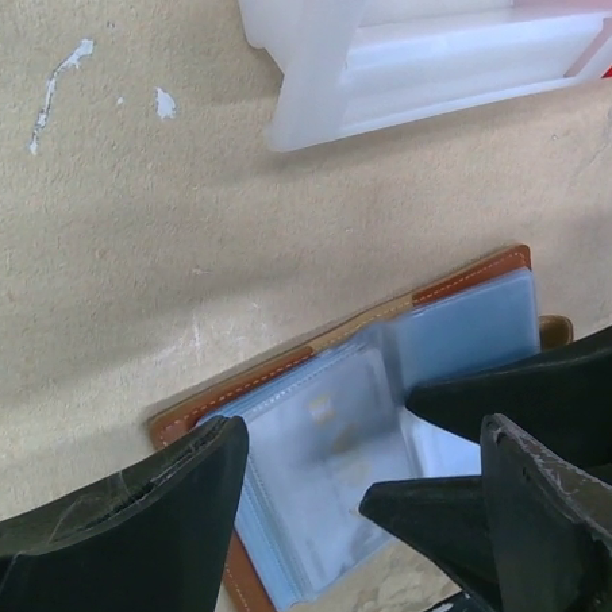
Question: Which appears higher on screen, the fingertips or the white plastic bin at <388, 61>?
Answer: In the shot, the white plastic bin at <388, 61> appears higher than the fingertips.

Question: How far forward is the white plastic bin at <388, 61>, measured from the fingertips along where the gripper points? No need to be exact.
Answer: Roughly 6 cm ahead of the tips.

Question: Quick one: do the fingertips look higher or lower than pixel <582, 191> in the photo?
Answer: In the photo, the fingertips appear lower than pixel <582, 191>.

